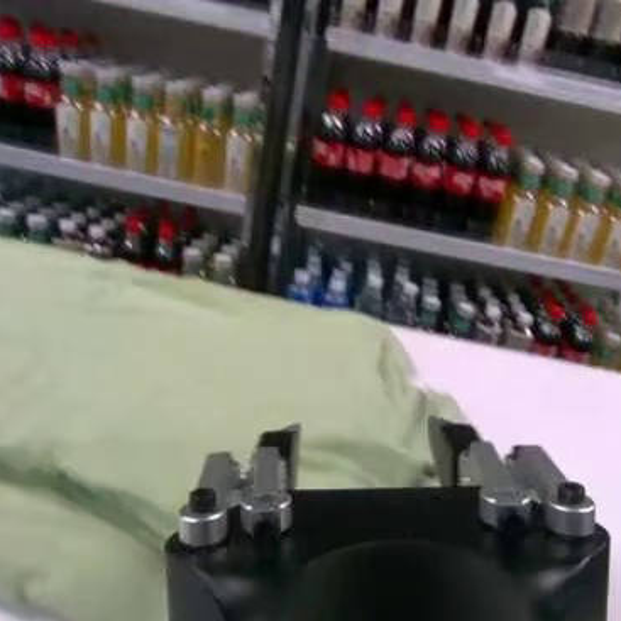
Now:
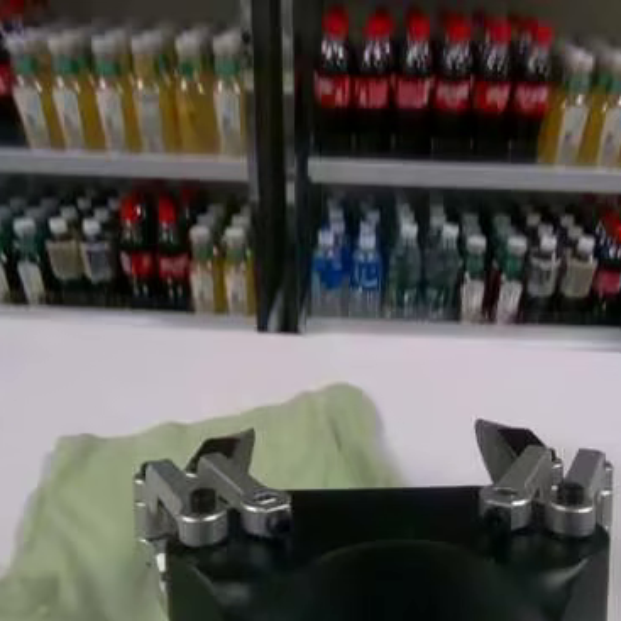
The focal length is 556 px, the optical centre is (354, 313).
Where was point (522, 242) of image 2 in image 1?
[470, 307]
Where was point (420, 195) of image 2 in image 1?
[390, 256]
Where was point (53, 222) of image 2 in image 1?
[63, 222]
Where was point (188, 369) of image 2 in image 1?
[181, 303]
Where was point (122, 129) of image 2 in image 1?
[143, 153]
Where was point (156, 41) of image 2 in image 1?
[187, 88]
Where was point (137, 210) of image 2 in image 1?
[140, 226]
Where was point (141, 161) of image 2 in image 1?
[153, 182]
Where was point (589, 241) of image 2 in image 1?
[527, 316]
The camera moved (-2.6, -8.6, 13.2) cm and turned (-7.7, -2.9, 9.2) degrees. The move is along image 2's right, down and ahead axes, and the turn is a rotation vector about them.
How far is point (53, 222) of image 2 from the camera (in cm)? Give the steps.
Same point in image 1: (63, 222)
Lens distortion: small
Without the rotation = (63, 222) rotated by (7.7, 2.9, -9.2) degrees = (74, 193)
Parallax in y = 193 − 222 = -29 px
Pixels from centre = 193 − 313 = -120 px
Depth = (focal length × move down − pixels from centre × move ahead) ÷ parallax = (556 × (-8.6) − (-120) × 13.2) ÷ (-29) = (-4781.6 − (-1584)) ÷ (-29) = -3197.6 ÷ (-29) = 110.3 cm
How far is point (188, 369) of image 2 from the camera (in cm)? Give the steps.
Same point in image 1: (181, 303)
Lens distortion: small
Without the rotation = (181, 303) rotated by (7.7, 2.9, -9.2) degrees = (205, 254)
Parallax in y = 254 − 369 = -115 px
Pixels from centre = 254 − 313 = -59 px
Depth = (focal length × move down − pixels from centre × move ahead) ÷ parallax = (556 × (-8.6) − (-59) × 13.2) ÷ (-115) = (-4781.6 − (-778.8)) ÷ (-115) = -4002.8 ÷ (-115) = 34.8 cm
